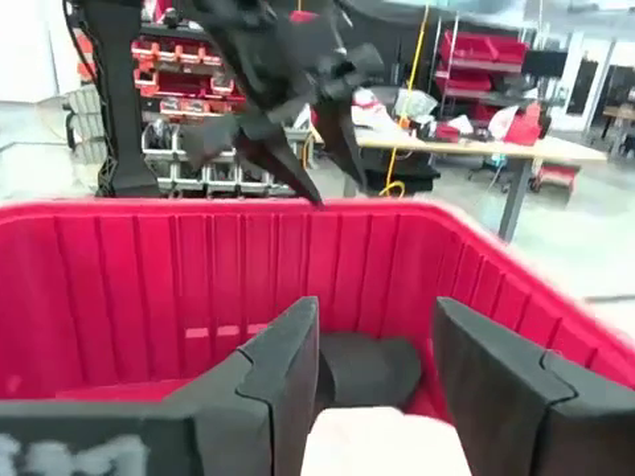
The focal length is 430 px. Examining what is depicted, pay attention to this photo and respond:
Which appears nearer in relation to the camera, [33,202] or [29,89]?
[33,202]

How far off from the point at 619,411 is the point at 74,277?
1.395 ft

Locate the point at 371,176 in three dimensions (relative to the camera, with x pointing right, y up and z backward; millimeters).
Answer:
(347, 394, -2759)

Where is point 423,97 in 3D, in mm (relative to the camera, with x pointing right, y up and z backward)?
(739, 975, -2951)

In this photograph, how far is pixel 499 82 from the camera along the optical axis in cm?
450.5

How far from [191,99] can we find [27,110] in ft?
14.479

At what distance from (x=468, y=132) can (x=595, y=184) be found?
3142 mm

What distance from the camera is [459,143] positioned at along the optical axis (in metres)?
2.432

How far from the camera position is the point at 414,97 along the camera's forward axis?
9.694ft

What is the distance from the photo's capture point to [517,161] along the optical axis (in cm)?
270.7

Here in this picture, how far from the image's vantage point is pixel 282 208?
412mm

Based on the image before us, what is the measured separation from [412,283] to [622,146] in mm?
6624

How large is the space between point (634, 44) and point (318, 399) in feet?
22.262

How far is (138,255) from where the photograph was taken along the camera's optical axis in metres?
0.398

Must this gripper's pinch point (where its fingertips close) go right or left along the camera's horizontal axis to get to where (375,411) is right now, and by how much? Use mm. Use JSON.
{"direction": "right", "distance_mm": 39}

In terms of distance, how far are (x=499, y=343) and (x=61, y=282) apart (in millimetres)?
406

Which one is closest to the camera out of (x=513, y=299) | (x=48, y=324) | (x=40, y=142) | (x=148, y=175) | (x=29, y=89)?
(x=513, y=299)

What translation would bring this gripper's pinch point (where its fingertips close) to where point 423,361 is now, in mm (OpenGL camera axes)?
(102, -116, -357)

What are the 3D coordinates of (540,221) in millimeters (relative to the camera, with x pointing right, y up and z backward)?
(1868, 138, -3522)

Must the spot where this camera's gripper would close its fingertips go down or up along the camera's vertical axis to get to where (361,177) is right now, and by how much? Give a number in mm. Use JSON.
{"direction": "up", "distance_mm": 72}

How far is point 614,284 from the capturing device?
2.585m

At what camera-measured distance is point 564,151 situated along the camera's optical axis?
2518 mm

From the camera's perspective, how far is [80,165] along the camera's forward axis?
11.986ft

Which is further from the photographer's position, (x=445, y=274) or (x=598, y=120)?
(x=598, y=120)

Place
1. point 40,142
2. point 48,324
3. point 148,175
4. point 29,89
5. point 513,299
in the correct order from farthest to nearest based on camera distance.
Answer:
point 29,89 → point 40,142 → point 148,175 → point 48,324 → point 513,299

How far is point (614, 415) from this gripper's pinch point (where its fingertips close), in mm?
66

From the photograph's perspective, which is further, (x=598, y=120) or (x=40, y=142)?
(x=598, y=120)
